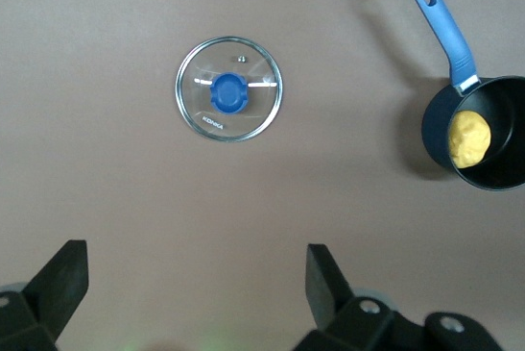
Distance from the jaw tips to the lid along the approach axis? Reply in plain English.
Projected onto the approach axis, the distance from the fingertips to the lid comes to 39.5cm.
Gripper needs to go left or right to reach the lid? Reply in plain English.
With respect to the fingers, the lid is located on the right.
